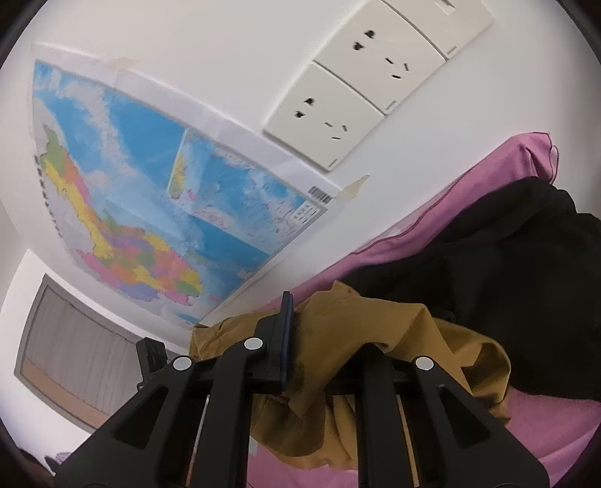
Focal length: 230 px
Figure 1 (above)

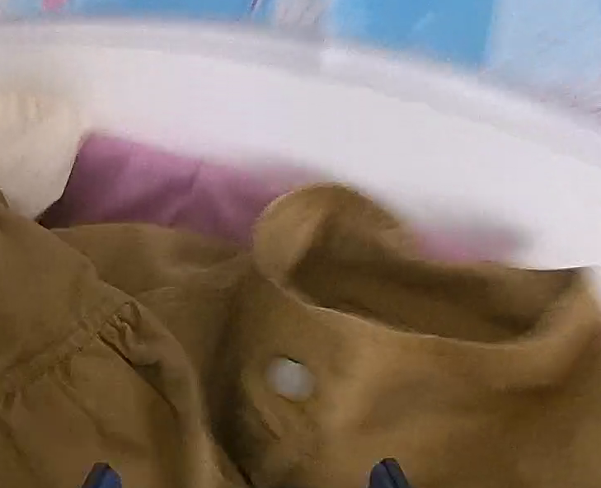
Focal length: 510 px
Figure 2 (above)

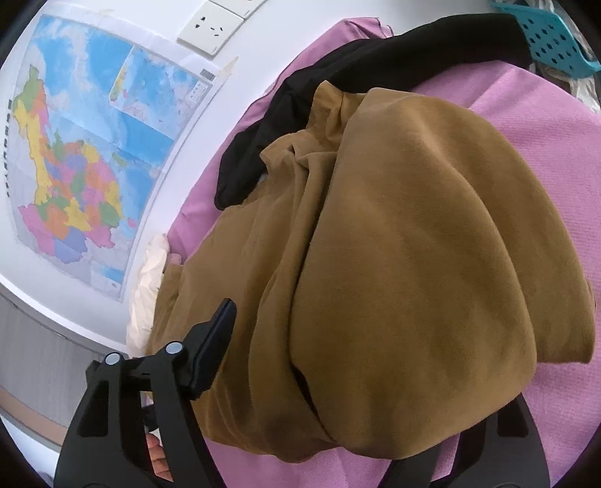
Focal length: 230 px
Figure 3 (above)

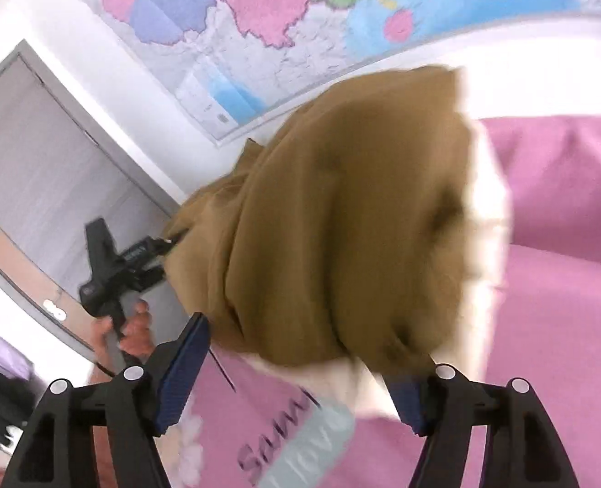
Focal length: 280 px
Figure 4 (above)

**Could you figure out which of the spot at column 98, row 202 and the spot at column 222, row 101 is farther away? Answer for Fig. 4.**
The spot at column 98, row 202.

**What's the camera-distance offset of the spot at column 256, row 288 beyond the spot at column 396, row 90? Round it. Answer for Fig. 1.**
0.30 m.

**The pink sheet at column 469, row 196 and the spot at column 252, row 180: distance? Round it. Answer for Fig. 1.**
0.25 m.

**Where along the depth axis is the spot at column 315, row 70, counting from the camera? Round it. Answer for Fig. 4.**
0.29 m.

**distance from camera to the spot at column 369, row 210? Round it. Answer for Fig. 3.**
0.08 m.

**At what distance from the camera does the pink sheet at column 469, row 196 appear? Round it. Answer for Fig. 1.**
0.20 m.

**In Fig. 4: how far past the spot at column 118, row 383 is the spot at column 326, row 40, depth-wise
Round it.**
0.18 m.

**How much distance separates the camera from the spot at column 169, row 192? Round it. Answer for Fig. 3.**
0.44 m.

